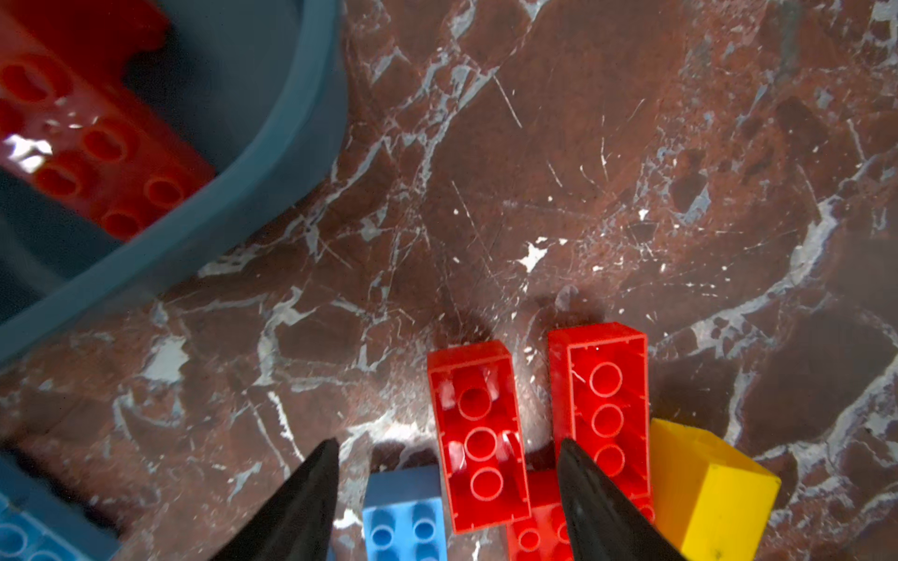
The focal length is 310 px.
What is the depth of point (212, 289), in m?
0.126
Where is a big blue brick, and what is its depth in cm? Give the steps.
Position in the image: (403, 497)
Opposite edges: (362, 519), (442, 512)
Apparent span = √((442 - 362)² + (519 - 512)²) = 80 px
Real span ≈ 3.1 cm
Depth = focal length · real span / apparent span = 310 · 3.1 / 80 = 12.0 cm
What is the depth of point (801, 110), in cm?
13.8
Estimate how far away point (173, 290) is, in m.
0.125
